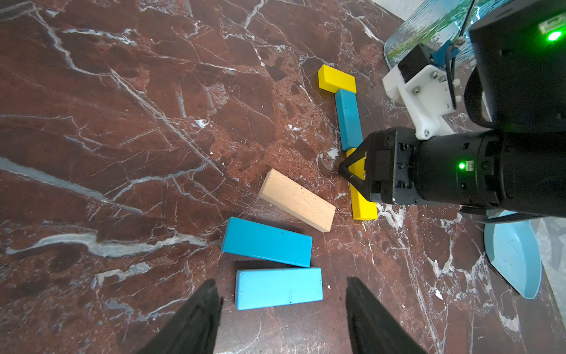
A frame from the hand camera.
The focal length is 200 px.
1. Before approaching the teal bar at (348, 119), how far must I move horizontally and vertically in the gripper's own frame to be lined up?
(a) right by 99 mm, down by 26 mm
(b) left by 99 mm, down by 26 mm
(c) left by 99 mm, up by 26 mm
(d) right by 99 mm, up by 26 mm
d
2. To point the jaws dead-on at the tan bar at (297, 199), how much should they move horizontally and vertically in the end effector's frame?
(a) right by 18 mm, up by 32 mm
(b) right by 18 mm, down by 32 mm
b
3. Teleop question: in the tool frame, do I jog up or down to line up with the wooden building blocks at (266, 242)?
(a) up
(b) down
b
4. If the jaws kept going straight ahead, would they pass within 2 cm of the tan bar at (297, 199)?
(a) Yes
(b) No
b
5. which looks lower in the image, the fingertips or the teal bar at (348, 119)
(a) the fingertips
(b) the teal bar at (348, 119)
a
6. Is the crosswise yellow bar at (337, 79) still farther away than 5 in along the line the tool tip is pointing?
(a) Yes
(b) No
a
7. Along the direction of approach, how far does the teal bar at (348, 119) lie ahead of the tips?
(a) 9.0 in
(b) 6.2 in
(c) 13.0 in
a
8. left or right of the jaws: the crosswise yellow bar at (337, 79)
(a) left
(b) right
b
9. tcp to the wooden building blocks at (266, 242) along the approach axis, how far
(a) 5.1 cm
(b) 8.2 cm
b
